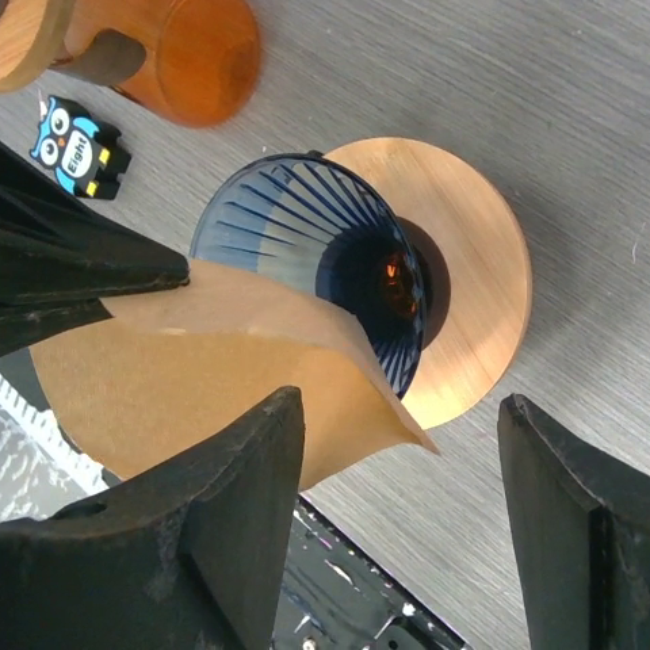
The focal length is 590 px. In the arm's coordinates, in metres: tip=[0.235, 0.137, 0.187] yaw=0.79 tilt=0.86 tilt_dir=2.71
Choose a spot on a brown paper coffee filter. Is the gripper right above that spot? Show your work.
Brown paper coffee filter: pixel (153, 375)
Where the gripper would land: (481, 361)
Error right in the picture: about -0.074 m
Error up in the picture: about 0.003 m
Picture right, in the arm's axes = (cos(yaw), sin(yaw)) = (cos(0.79), sin(0.79)) = (0.704, 0.710)
Picture up, in the arm's axes = (-sin(yaw), cos(yaw)) = (-0.710, 0.704)
Move = error right * picture right + error up * picture up = -0.074 * (0.704, 0.710) + 0.003 * (-0.710, 0.704) = (-0.054, -0.050) m
New position = tip + move = (0.235, 0.137) + (-0.054, -0.050) = (0.181, 0.087) m
Distance to move = sqrt((-0.054)^2 + (-0.050)^2) = 0.074 m
Lined up (within 0.02 m)? 0.074 >= 0.02, so no
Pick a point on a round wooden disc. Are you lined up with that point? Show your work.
Round wooden disc: pixel (440, 195)
Where the gripper would land: (481, 361)
Error right in the picture: about -0.016 m
Error up in the picture: about 0.063 m
Picture right, in the arm's axes = (cos(yaw), sin(yaw)) = (cos(0.79), sin(0.79)) = (0.704, 0.710)
Picture up, in the arm's axes = (-sin(yaw), cos(yaw)) = (-0.710, 0.704)
Move = error right * picture right + error up * picture up = -0.016 * (0.704, 0.710) + 0.063 * (-0.710, 0.704) = (-0.056, 0.033) m
New position = tip + move = (0.235, 0.137) + (-0.056, 0.033) = (0.179, 0.170) m
Distance to move = sqrt((-0.056)^2 + 0.033^2) = 0.065 m
Lined up (within 0.02 m)? 0.065 >= 0.02, so no
